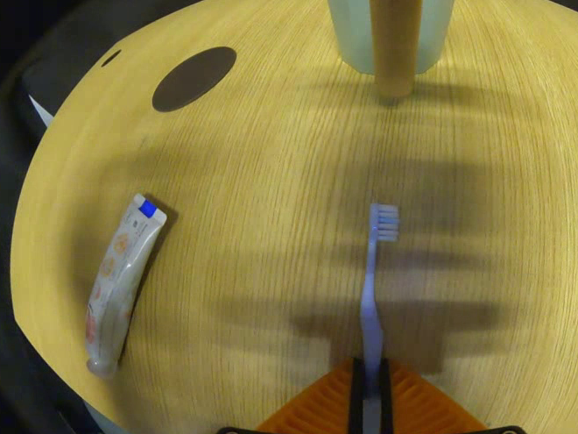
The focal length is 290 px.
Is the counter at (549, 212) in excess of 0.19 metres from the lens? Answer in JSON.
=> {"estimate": false}
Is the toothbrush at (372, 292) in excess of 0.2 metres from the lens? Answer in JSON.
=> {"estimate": false}
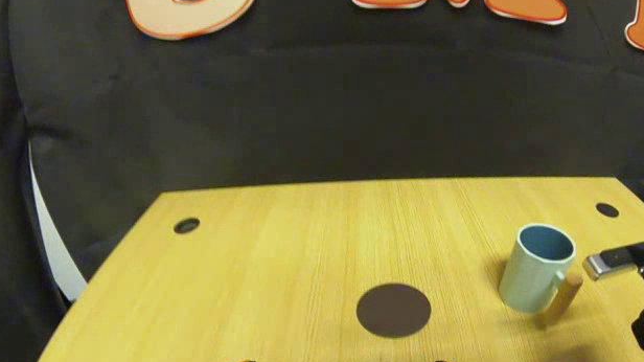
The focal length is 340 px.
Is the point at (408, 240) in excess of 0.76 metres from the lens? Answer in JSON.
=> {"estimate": false}
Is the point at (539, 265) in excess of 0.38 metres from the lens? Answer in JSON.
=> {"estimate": false}
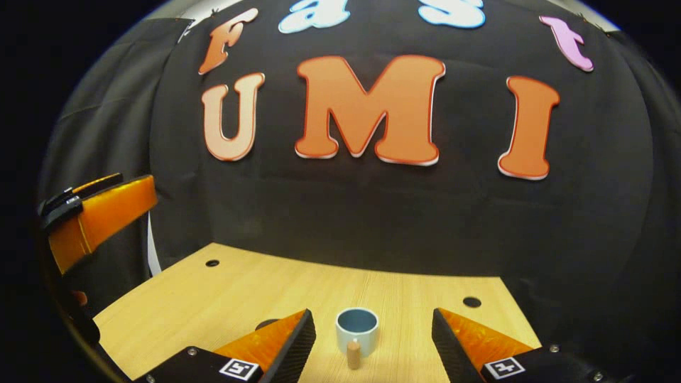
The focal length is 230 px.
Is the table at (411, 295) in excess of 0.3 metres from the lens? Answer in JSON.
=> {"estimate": true}
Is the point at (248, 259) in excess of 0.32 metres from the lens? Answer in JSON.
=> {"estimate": true}
